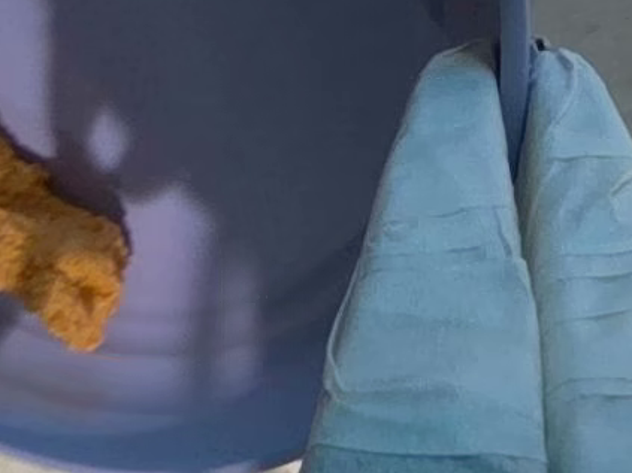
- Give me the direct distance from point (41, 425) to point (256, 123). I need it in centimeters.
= 8.5
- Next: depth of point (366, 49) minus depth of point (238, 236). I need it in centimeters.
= -3.0
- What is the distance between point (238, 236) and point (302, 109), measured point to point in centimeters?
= 3.3
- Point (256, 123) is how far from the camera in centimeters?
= 18.2
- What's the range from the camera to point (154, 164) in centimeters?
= 19.3
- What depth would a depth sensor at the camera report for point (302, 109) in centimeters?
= 17.7
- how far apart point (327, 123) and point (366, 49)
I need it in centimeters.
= 1.7
